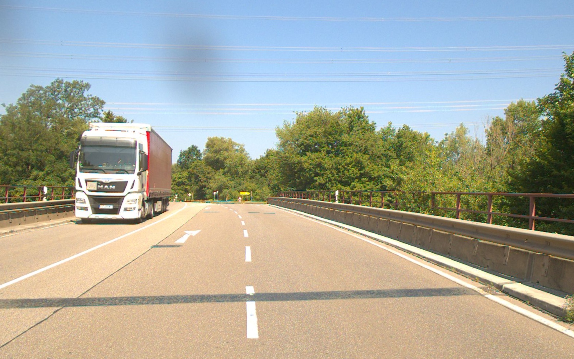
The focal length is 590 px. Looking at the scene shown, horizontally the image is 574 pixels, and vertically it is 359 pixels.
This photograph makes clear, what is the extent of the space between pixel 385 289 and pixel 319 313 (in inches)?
74.6

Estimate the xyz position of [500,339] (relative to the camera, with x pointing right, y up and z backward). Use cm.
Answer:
(214, -152, -586)

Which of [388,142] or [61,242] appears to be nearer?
[61,242]

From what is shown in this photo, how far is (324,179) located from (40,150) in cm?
2772

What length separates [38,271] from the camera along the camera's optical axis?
10.4m

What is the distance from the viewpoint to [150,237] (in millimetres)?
17542

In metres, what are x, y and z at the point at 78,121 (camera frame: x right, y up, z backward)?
(-25.34, 6.77, -72.78)

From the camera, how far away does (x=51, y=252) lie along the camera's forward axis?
13.5 metres

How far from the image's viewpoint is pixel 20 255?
41.7 feet

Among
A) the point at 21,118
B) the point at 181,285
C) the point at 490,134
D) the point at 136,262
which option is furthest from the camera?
the point at 21,118

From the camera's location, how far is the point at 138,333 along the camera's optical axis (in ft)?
20.2

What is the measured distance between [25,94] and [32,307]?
5953 centimetres

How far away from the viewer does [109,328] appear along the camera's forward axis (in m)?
6.36

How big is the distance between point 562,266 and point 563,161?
643 cm

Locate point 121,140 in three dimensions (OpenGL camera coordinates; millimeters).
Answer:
(-6761, 1499, -24341)

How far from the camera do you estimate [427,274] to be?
10.2 metres

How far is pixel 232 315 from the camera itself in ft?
22.8

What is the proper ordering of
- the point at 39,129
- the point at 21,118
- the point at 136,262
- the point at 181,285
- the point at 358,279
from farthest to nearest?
the point at 21,118, the point at 39,129, the point at 136,262, the point at 358,279, the point at 181,285

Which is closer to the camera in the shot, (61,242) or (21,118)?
(61,242)

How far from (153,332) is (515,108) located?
225ft

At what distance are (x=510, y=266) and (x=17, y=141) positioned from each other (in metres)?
56.0

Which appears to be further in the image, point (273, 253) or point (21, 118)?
point (21, 118)

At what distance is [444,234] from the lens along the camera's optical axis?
13.0 metres
